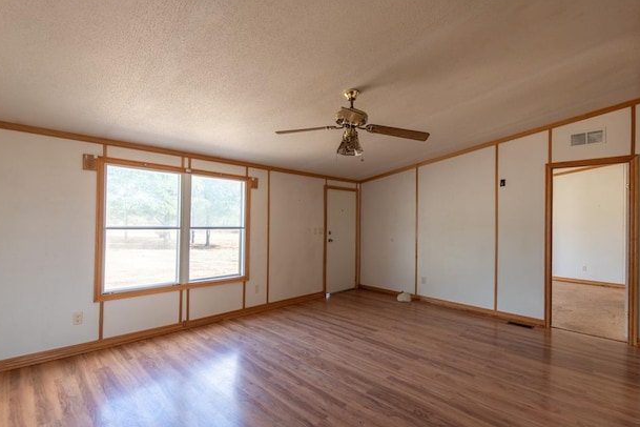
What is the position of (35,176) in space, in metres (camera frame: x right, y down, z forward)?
(-2.81, -0.37, 3.04)

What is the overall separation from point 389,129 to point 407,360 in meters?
2.28

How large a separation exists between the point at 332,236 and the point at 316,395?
3807 mm

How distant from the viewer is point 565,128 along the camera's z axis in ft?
13.3

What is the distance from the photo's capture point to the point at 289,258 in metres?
5.34

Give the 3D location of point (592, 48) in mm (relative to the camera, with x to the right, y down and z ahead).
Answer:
(2211, -1335, 2464)

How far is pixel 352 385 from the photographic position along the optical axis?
262cm

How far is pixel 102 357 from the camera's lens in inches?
125

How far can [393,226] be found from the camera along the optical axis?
6.05 meters

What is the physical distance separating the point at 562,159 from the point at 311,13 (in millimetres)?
4056

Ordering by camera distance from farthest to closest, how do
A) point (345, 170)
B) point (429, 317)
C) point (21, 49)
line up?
point (345, 170), point (429, 317), point (21, 49)

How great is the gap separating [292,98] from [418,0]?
131 cm

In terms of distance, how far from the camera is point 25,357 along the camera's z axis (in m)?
2.96

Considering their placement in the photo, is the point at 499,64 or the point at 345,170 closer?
the point at 499,64

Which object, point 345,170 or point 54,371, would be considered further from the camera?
point 345,170

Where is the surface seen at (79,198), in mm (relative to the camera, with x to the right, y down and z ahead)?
(-2562, -161, 3277)

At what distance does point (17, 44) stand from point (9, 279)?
2245 millimetres

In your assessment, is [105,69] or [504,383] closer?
[105,69]

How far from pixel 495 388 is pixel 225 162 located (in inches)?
161

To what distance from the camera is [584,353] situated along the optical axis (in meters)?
3.25

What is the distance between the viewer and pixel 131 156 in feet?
11.9

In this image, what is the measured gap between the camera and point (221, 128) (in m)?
3.37

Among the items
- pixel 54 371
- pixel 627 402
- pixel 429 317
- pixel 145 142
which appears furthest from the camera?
pixel 429 317
